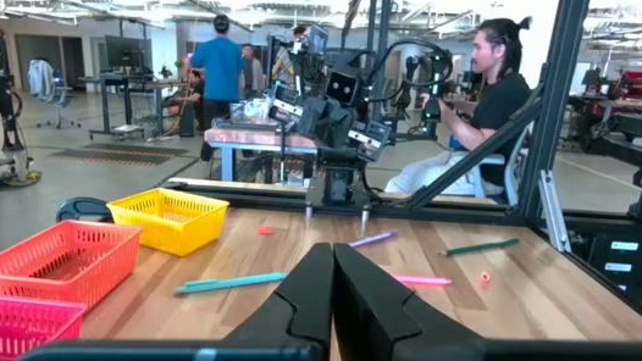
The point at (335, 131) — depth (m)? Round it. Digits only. 0.65
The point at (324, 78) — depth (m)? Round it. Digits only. 0.62
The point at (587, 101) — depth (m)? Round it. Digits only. 4.29
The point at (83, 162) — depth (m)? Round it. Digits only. 4.13
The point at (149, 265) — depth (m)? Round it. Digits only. 0.52
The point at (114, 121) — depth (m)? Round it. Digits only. 5.03
